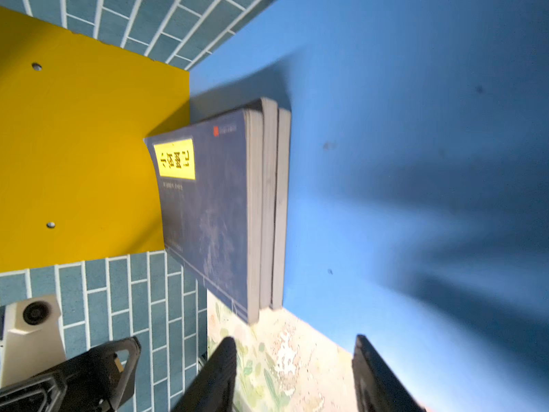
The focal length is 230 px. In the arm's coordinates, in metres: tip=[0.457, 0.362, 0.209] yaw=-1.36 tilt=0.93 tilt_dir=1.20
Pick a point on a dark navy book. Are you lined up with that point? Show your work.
Dark navy book: pixel (205, 160)
Going straight down, the gripper lands at: (352, 313)
Offset right in the image ≈ -0.100 m
Offset up in the image ≈ 0.086 m
Image right, in the arm's axes = (cos(yaw), sin(yaw)) = (cos(-1.36), sin(-1.36)) = (0.209, -0.978)
Image up, in the arm's axes = (-sin(yaw), cos(yaw)) = (0.978, 0.209)
Move = offset right · image right + offset up · image up = -0.100 · (0.209, -0.978) + 0.086 · (0.978, 0.209) = (0.063, 0.116) m
Goal = tip + move = (0.457, 0.362) + (0.063, 0.116) = (0.520, 0.478) m
Length of the move = √(0.063² + 0.116²) = 0.132 m
Lined up (within 0.02 m)? 0.132 ≥ 0.02, so no
